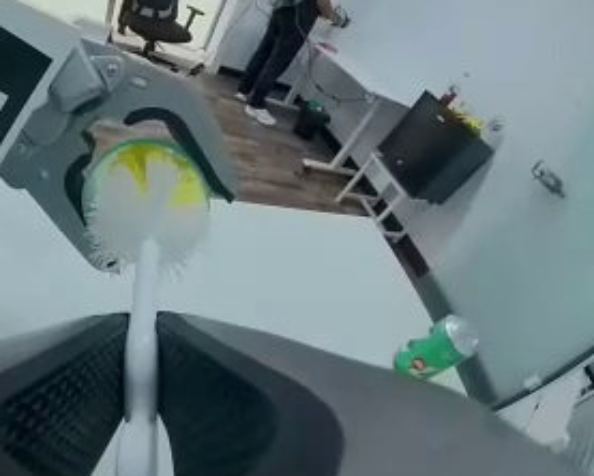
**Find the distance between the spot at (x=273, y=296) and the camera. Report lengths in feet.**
1.6

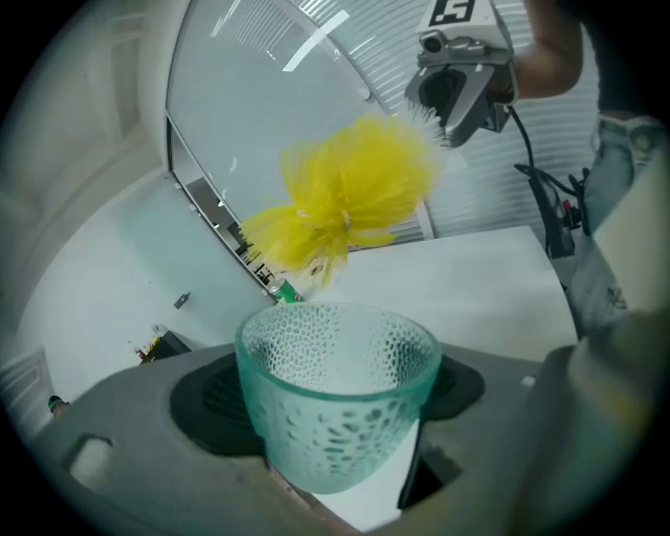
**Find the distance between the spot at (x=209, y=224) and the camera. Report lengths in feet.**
5.4

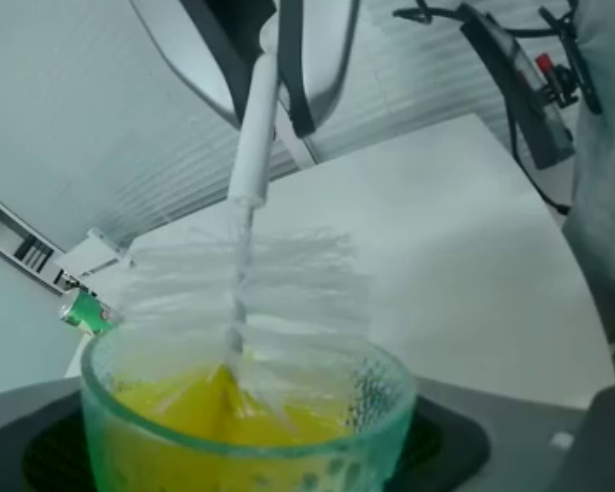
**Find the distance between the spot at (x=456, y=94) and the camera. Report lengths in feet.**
1.3

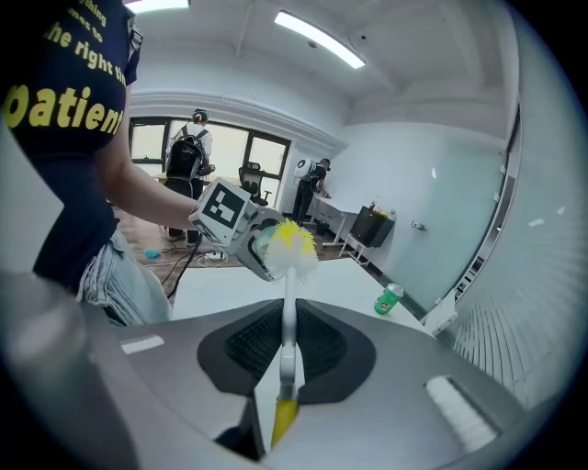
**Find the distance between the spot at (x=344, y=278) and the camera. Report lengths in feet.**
1.9

